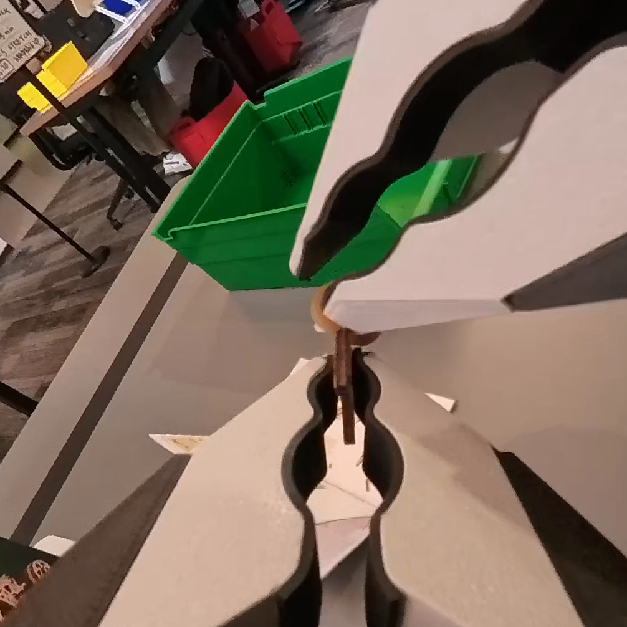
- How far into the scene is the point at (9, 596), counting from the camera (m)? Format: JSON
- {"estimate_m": 0.308}
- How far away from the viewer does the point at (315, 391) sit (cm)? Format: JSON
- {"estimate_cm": 11.3}
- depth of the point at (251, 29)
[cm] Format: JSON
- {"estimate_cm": 341.2}
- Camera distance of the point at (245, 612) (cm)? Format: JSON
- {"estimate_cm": 6.0}
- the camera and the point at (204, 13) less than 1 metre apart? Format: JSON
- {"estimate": false}
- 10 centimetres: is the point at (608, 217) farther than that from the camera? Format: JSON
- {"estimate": false}
